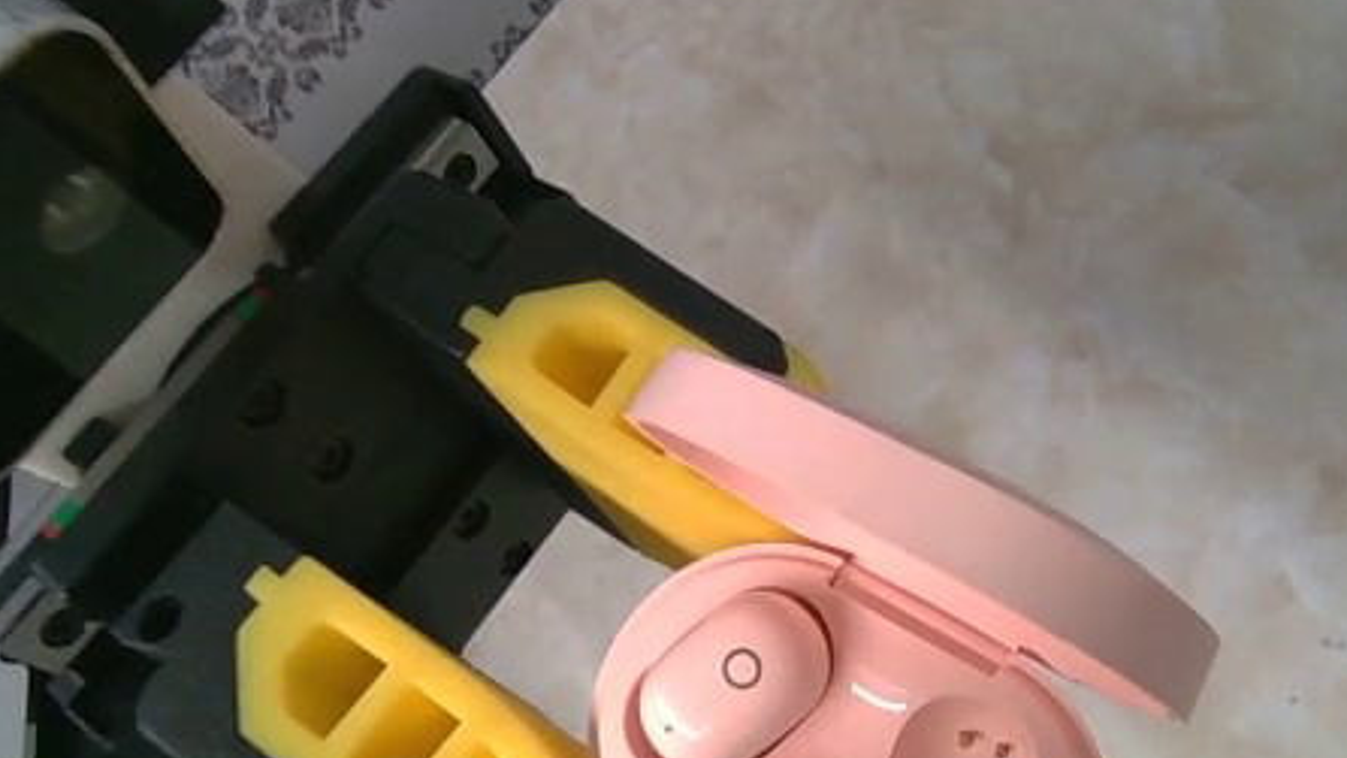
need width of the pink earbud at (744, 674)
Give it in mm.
15 mm
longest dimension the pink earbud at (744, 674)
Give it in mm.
21 mm
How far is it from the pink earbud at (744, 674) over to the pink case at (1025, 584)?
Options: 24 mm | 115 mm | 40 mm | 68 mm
40 mm
